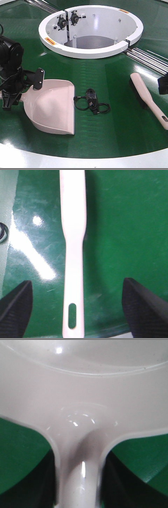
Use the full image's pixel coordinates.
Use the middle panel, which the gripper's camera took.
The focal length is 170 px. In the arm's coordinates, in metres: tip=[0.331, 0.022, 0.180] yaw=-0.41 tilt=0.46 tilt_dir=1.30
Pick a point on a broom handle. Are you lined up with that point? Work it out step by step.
Broom handle: pixel (73, 240)
Spot straight below the gripper: (80, 278)
Error right in the image ≈ -0.010 m
Error up in the image ≈ 0.051 m
Image right, in the arm's axes = (cos(yaw), sin(yaw)) = (cos(-0.41), sin(-0.41)) = (0.917, -0.399)
Image up, in the arm's axes = (-sin(yaw), cos(yaw)) = (0.399, 0.917)
Move = error right × image right + error up × image up = -0.010 × (0.917, -0.399) + 0.051 × (0.399, 0.917) = (0.011, 0.051) m
Goal = tip + move = (0.331, 0.022) + (0.011, 0.051) = (0.342, 0.073) m
Length of the move = √(0.011² + 0.051²) = 0.052 m
Lined up (within 0.02 m)? 0.052 ≥ 0.02, so no
